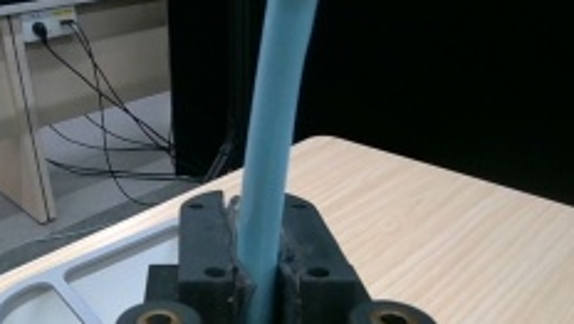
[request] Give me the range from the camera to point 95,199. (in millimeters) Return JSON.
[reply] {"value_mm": 1927}
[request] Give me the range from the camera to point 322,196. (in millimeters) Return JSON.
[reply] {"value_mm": 555}
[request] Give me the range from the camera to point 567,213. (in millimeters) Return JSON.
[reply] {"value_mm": 535}
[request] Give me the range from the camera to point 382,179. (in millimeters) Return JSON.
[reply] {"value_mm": 595}
